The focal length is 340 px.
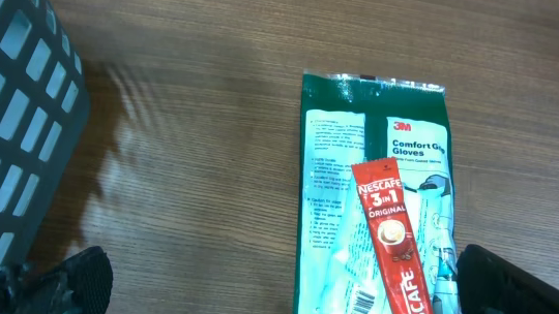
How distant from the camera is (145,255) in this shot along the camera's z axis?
255 mm

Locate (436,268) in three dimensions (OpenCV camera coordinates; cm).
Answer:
(11.8, 8.3, 25.1)

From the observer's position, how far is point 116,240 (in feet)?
0.843

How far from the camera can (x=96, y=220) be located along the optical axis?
26.0 centimetres

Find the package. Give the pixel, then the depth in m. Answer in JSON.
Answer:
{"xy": [369, 166], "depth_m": 0.238}

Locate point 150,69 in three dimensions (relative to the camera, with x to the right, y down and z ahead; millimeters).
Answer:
(-116, -79, 301)

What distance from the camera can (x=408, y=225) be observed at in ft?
0.733

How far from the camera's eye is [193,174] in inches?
10.90

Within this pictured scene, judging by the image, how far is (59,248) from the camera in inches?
9.92

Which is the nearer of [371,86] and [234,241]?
[234,241]

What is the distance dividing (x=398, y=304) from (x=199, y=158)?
182mm

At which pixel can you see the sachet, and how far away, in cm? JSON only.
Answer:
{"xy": [394, 239], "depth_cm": 22.1}

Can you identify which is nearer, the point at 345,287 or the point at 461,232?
the point at 345,287

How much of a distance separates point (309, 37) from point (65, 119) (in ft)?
0.723

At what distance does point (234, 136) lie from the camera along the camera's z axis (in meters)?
0.289

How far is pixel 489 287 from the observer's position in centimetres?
7.6

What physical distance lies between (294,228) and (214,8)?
0.737 feet

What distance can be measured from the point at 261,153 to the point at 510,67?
277 millimetres

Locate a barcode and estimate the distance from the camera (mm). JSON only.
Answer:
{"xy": [360, 309], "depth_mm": 222}

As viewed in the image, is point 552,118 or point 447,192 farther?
point 552,118
